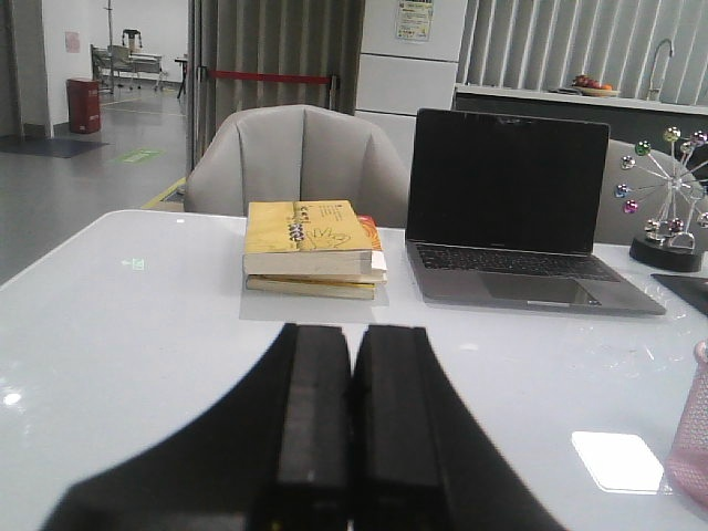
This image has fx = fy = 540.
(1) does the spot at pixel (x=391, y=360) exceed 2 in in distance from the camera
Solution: Yes
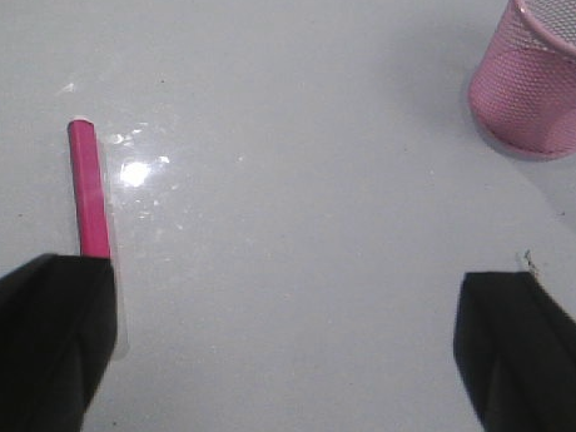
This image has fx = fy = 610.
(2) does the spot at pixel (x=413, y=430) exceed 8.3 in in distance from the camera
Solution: Yes
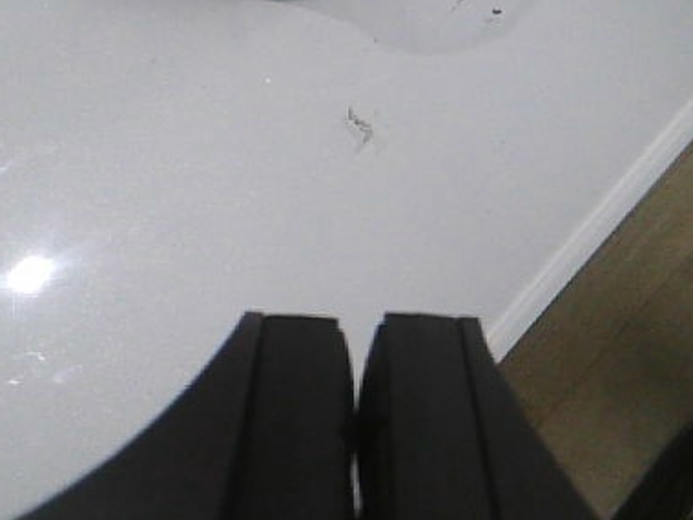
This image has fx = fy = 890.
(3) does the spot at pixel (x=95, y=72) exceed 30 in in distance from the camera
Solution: No
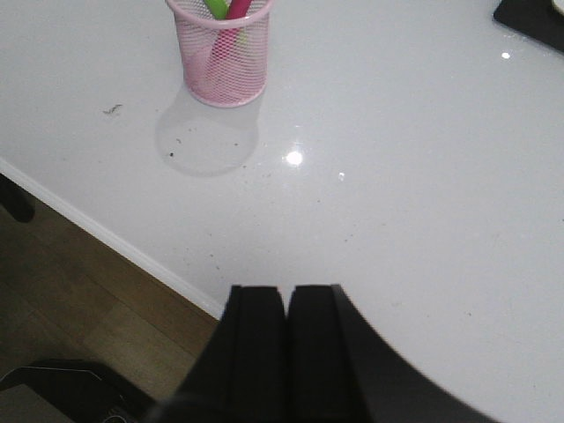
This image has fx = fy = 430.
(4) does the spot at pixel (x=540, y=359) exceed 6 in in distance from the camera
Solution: Yes
